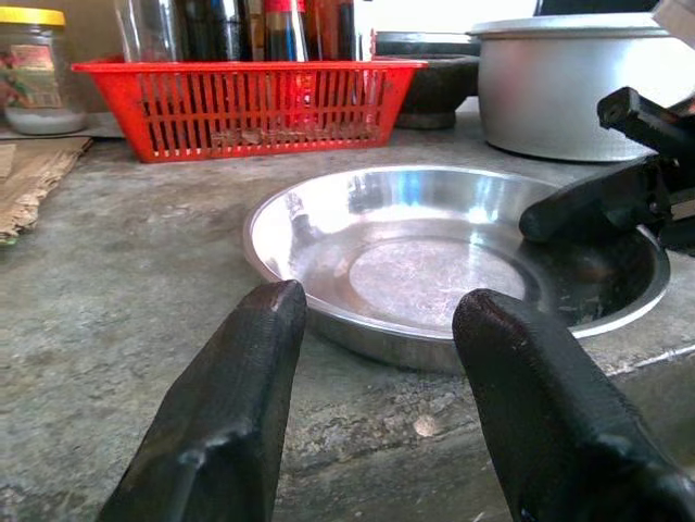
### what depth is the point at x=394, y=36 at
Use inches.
24.1 inches

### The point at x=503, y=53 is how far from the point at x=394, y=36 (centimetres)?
26.3 centimetres

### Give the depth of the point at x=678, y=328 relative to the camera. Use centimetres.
17.3 centimetres

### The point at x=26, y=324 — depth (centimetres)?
16.8 centimetres

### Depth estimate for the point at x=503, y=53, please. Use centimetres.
39.6 centimetres

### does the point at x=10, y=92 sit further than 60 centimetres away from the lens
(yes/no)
no

